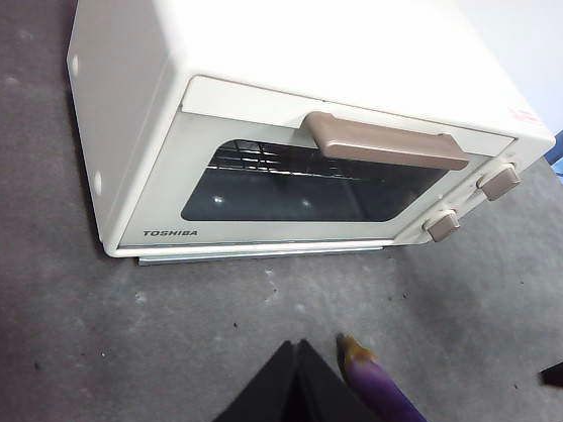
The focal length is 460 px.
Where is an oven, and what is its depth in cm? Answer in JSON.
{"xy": [299, 132], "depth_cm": 28.5}
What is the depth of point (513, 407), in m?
0.51
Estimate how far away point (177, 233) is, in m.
0.34
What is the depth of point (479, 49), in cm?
45.3
